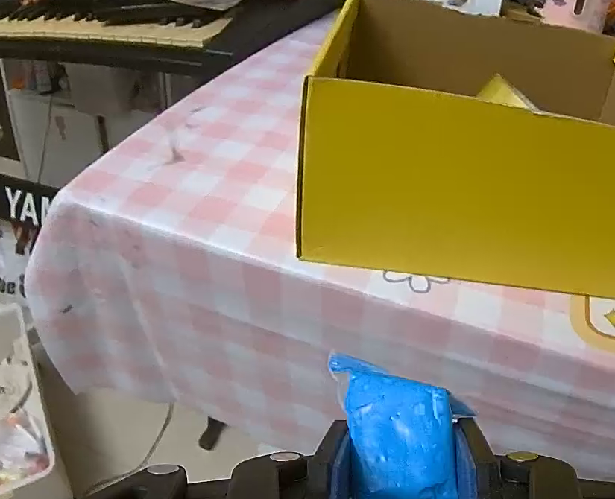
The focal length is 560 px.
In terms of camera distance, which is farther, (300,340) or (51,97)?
(51,97)

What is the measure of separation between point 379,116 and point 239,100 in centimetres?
27.6

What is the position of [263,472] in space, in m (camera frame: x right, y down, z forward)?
(-0.009, 0.040, 0.095)

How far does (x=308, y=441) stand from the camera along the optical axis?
1.427ft

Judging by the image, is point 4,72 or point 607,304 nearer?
point 607,304

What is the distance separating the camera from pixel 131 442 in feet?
3.447

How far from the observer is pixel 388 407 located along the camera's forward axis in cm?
13.5

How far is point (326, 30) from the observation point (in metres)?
0.694

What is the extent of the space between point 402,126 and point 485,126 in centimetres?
4.1

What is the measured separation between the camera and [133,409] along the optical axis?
1112 millimetres

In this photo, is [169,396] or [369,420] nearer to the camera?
[369,420]

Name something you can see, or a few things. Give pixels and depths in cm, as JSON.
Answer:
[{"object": "blue plastic packet", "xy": [400, 444], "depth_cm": 12.7}, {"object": "open yellow cardboard box", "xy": [497, 187], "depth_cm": 27.9}, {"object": "keyboard", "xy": [109, 23], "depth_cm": 67.7}, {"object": "pink checked tablecloth", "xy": [199, 261], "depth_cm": 35.7}]

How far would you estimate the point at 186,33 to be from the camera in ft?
2.087

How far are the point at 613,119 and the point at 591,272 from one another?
18.9 centimetres

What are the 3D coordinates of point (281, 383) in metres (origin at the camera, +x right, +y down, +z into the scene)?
(-0.020, 0.097, 0.398)

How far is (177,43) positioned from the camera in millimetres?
621

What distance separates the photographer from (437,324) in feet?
1.006

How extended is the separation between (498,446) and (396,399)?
250 millimetres
